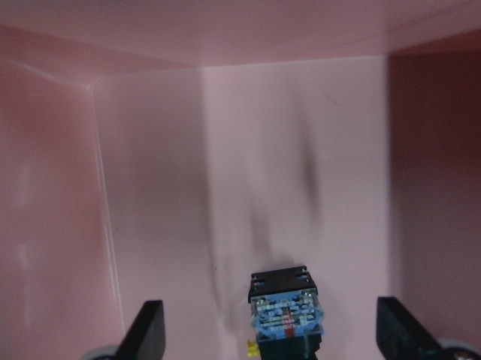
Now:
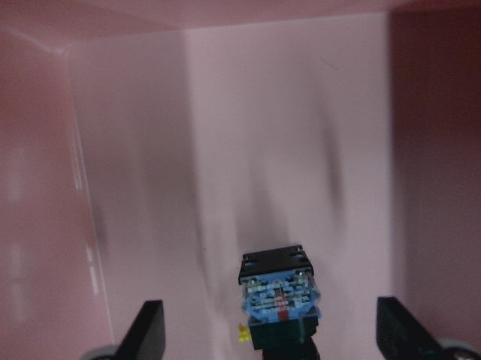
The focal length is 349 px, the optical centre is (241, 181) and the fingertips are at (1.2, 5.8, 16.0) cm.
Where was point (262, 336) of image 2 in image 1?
[270, 351]
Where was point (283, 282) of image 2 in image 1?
[290, 301]
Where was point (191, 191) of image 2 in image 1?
[204, 214]
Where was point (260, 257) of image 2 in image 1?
[268, 277]
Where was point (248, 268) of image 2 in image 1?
[257, 287]
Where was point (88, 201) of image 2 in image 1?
[106, 211]
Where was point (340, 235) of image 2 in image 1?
[342, 256]
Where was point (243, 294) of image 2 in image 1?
[253, 312]
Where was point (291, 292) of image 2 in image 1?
[297, 311]
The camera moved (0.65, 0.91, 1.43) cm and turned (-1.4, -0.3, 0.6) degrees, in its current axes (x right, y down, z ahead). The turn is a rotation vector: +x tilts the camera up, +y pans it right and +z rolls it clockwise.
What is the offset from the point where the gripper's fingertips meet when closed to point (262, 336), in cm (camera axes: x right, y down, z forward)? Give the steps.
Same point in image 1: (270, 351)
Lens distortion: small
Corrected for the turn = (270, 351) rotated by (1.4, 0.3, -0.6) degrees = (273, 340)
Parallax in x = 273 - 262 = 11 px
Pixels from centre = 273 - 241 = 32 px
Depth = (focal length · move right - pixels from centre · move ahead) / parallax = (349 · 0.65 - 32 · 1.43) / 11 = (226.85 - 45.76) / 11 = 181.09 / 11 = 16.5 cm
Right of the camera = (x - centre x) · depth / focal length = (262 - 241) · 16.5 / 349 = 1.0 cm
Down from the camera = (y - centre y) · depth / focal length = (336 - 181) · 16.5 / 349 = 7.3 cm
From the fingertips = (right, down, depth) - fingertips = (1.0, 7.3, 16.5) - (1.2, 5.8, 16.0) = (-0.2, 1.5, 0.5) cm
Between the fingers? maybe
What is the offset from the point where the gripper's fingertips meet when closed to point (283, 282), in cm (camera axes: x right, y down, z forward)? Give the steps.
Same point in image 1: (290, 301)
Lens distortion: small
Corrected for the turn = (290, 301) rotated by (1.4, 0.3, -0.6) degrees = (293, 291)
Parallax in x = 293 - 283 = 10 px
Pixels from centre = 293 - 241 = 52 px
Depth = (focal length · move right - pixels from centre · move ahead) / parallax = (349 · 0.65 - 52 · 1.43) / 10 = (226.85 - 74.36) / 10 = 152.49 / 10 = 15.2 cm
Right of the camera = (x - centre x) · depth / focal length = (283 - 241) · 15.2 / 349 = 1.8 cm
Down from the camera = (y - centre y) · depth / focal length = (282 - 181) · 15.2 / 349 = 4.4 cm
From the fingertips = (right, down, depth) - fingertips = (1.8, 4.4, 15.2) - (1.2, 5.8, 16.0) = (0.6, -1.4, -0.8) cm
Between the fingers? maybe
